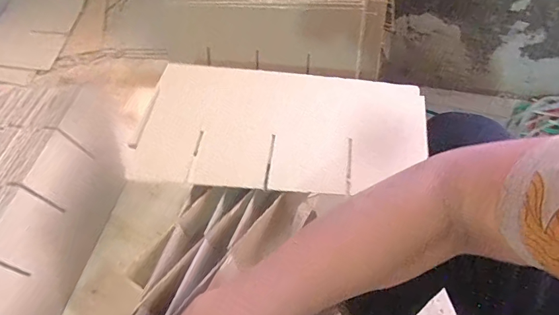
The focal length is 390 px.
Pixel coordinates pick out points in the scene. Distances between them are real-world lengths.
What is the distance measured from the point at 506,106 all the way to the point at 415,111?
0.746m

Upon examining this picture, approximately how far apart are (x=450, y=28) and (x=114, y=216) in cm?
84.1

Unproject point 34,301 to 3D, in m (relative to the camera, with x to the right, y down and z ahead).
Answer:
(-0.292, 0.171, 0.469)

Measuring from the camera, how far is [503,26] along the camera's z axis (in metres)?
0.898

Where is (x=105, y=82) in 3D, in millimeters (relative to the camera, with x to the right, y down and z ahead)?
(-319, -137, 720)

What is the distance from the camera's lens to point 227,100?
473 mm

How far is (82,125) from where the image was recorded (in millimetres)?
534

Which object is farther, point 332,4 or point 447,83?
point 447,83

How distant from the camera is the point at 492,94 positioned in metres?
1.038

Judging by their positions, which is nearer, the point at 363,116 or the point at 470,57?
the point at 363,116

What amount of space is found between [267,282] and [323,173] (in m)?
0.171

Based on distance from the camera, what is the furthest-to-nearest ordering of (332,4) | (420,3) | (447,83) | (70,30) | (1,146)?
(447,83) → (420,3) → (70,30) → (332,4) → (1,146)

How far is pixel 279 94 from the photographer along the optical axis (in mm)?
472

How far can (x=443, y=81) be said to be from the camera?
41.29 inches

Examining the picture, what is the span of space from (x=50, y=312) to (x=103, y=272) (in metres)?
0.073

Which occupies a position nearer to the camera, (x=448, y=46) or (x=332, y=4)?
(x=332, y=4)

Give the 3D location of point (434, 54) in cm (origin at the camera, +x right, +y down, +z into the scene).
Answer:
(39.4, -26.1, 100.0)

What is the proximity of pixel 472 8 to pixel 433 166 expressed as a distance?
77.6cm

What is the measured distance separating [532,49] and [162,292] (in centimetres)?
97.1

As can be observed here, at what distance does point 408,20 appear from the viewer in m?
0.945

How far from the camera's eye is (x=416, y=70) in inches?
41.12

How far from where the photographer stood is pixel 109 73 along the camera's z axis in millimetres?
732

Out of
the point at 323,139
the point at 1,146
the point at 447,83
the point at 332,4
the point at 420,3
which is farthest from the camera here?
the point at 447,83
